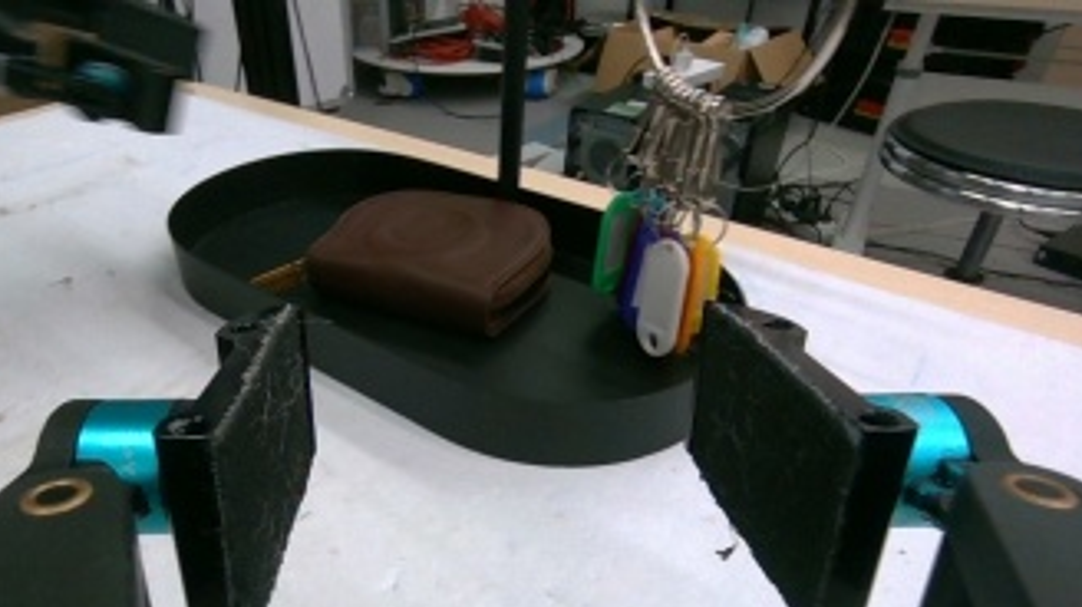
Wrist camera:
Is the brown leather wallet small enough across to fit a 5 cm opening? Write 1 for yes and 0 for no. 0
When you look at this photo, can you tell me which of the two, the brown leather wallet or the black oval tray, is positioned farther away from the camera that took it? black oval tray
